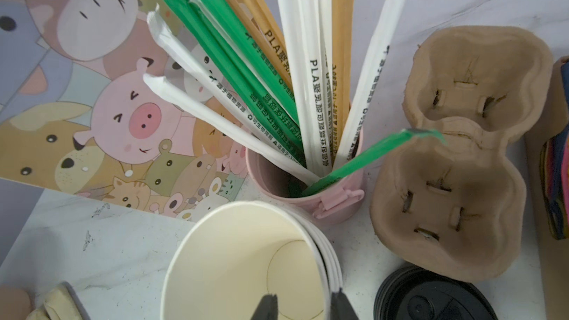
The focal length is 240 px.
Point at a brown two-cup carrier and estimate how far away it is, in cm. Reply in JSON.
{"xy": [457, 157], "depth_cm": 20.7}
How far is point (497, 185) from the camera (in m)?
0.194
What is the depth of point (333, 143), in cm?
20.1
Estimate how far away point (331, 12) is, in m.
0.137
